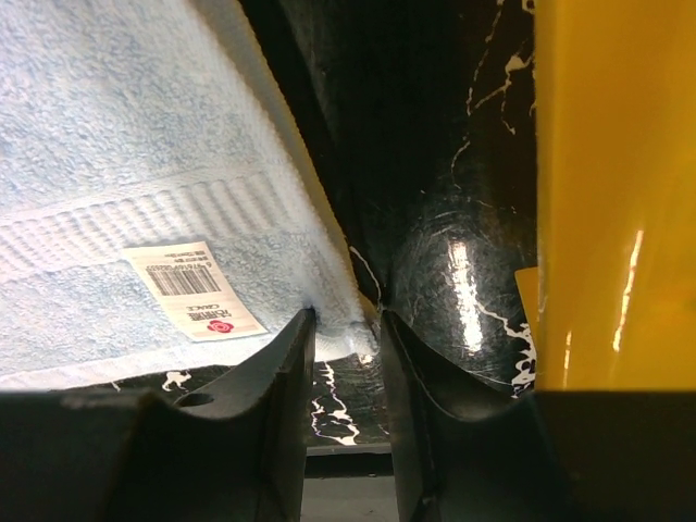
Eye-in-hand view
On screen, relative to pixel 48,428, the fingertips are higher.
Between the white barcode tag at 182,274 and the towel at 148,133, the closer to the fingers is the white barcode tag.
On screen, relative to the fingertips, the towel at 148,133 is higher.
